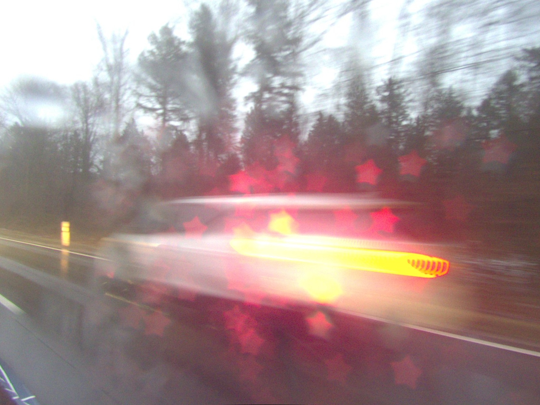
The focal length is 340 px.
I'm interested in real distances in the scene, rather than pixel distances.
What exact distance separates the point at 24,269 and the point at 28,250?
6.01 m

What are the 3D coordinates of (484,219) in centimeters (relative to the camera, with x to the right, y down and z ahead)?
(146, 11, 230)

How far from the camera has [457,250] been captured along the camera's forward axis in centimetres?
232

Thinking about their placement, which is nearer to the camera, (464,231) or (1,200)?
(464,231)

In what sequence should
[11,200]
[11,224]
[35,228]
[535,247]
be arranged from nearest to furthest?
[535,247] → [35,228] → [11,224] → [11,200]

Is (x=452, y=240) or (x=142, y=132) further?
(x=142, y=132)

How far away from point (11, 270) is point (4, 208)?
44.5 m

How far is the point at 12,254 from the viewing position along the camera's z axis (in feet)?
37.6

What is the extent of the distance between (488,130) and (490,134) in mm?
2352

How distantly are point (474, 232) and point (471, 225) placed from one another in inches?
1.7

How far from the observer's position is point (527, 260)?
2.10 metres

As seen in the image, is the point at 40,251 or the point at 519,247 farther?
the point at 40,251

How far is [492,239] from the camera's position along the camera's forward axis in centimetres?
225

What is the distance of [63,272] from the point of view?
1480cm

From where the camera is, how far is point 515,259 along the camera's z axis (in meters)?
2.04

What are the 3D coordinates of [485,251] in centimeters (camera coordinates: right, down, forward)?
(141, 31, 222)

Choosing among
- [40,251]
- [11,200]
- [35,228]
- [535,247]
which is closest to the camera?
[535,247]

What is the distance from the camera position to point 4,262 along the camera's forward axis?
9.71m

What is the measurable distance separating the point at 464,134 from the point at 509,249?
1867 centimetres

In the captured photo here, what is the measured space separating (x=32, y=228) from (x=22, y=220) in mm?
4468

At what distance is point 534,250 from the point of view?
2182mm

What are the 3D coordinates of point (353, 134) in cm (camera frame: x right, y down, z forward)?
(423, -336, 1699)

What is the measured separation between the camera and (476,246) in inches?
89.6
